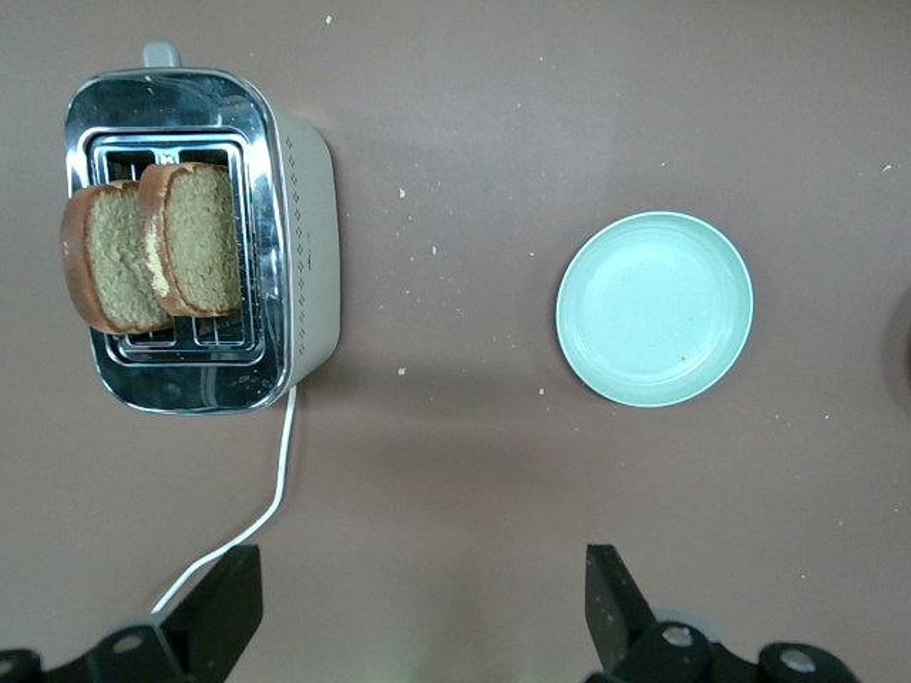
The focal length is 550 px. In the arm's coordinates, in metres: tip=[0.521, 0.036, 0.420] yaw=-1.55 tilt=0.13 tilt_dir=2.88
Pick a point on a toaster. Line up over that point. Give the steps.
Toaster: at (162, 113)
Going straight down, the gripper lands at: (464, 322)
Offset right in the picture: about -0.197 m
Offset up in the picture: about 0.178 m
Picture right, in the arm's axes = (cos(yaw), sin(yaw)) = (cos(-1.55), sin(-1.55)) = (0.021, -1.000)
Picture up, in the arm's axes = (-sin(yaw), cos(yaw)) = (1.000, 0.021)
Move = offset right * picture right + offset up * picture up = -0.197 * (0.021, -1.000) + 0.178 * (1.000, 0.021) = (0.174, 0.201) m
Target = tip + move = (0.521, 0.036) + (0.174, 0.201) = (0.695, 0.237) m
Length of the move = sqrt(0.174^2 + 0.201^2) = 0.266 m
Lined up before moving (within 0.02 m)? 0.266 >= 0.02, so no
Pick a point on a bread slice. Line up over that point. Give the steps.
Bread slice: at (111, 295)
Going straight down, the gripper lands at: (464, 322)
Offset right in the picture: about -0.229 m
Offset up in the picture: about 0.058 m
Picture right, in the arm's axes = (cos(yaw), sin(yaw)) = (cos(-1.55), sin(-1.55)) = (0.021, -1.000)
Picture up, in the arm's axes = (-sin(yaw), cos(yaw)) = (1.000, 0.021)
Move = offset right * picture right + offset up * picture up = -0.229 * (0.021, -1.000) + 0.058 * (1.000, 0.021) = (0.053, 0.230) m
Target = tip + move = (0.521, 0.036) + (0.053, 0.230) = (0.574, 0.266) m
Length of the move = sqrt(0.053^2 + 0.230^2) = 0.236 m
Lined up before moving (within 0.02 m)? 0.236 >= 0.02, so no
